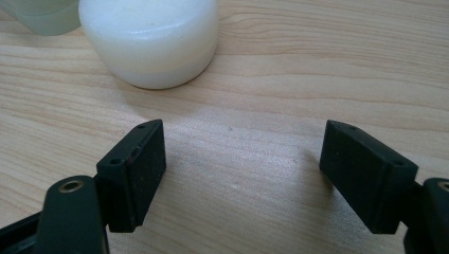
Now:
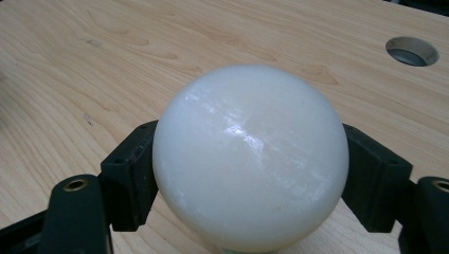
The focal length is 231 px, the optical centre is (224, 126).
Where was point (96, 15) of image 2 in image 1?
out of view
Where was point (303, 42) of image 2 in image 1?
out of view
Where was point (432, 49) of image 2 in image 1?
out of view
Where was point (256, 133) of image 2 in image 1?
out of view
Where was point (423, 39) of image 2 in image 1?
out of view
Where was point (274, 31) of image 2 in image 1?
out of view
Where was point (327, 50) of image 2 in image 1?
out of view
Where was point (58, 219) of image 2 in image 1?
on the gripper
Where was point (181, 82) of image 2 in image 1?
out of view
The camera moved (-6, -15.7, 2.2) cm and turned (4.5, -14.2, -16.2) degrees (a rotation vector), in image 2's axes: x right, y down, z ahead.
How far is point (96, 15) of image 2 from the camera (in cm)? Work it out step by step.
In image 1: out of view, so can't triangulate
Estimated depth ≈ 33.1 cm
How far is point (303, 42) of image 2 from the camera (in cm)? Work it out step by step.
In image 1: out of view, so can't triangulate
Estimated depth ≈ 26.5 cm
